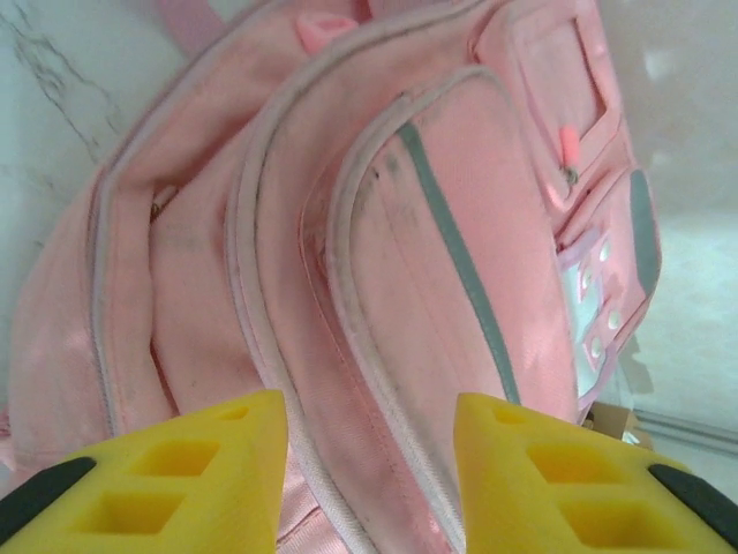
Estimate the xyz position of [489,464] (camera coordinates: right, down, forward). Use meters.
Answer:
(0.019, 0.030, 0.071)

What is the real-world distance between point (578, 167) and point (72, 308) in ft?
0.906

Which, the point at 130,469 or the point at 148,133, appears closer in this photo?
the point at 130,469

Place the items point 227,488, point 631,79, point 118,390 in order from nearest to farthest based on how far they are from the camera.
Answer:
point 227,488, point 118,390, point 631,79

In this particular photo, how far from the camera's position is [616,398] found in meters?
0.751

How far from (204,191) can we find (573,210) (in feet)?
0.733

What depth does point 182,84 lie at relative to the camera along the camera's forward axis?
153 mm

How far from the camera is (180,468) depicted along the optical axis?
0.239 feet

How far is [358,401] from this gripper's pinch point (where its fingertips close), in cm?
5.1

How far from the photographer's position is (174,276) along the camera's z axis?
0.146 metres

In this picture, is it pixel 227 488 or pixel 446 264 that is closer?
pixel 227 488

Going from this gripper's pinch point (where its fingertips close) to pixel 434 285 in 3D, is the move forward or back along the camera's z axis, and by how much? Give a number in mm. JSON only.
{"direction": "forward", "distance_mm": 63}

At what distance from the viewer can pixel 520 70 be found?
0.239 metres

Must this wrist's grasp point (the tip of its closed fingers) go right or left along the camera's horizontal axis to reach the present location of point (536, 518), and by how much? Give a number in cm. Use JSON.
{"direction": "right", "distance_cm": 1.9}

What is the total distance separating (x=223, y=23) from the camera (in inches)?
8.60

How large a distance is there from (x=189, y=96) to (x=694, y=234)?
0.523m

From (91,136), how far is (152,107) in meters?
0.056

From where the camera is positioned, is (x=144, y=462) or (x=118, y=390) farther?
(x=118, y=390)

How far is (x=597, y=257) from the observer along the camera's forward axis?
0.292 meters

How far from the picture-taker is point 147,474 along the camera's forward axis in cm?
6.7

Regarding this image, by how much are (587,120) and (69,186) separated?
0.308 meters

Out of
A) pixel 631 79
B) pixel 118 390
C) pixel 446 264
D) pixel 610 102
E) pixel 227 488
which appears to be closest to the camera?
pixel 227 488

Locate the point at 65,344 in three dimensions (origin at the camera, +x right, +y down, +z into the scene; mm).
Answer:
(-94, 22, 139)

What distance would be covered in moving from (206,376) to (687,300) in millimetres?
615

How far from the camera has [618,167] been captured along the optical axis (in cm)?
33.3

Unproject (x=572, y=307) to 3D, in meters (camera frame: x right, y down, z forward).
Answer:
(0.125, 0.020, 0.273)

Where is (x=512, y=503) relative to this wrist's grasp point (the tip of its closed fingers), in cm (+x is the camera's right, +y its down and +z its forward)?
(1.9, 0.1, -3.5)
